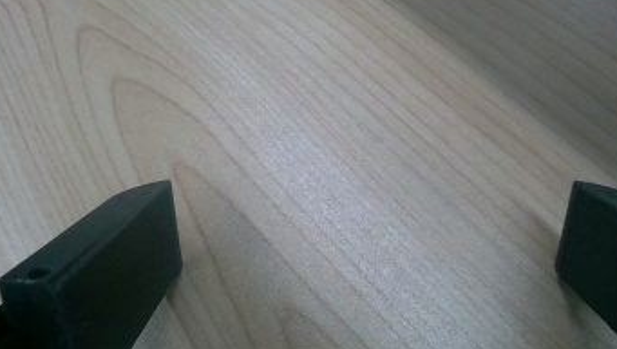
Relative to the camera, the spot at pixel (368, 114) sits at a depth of 11.3 centimetres.
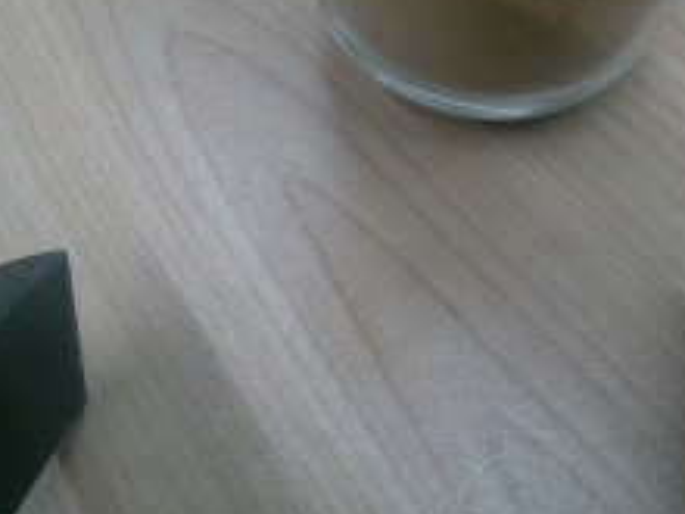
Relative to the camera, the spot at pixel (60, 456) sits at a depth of 9.1 centimetres.
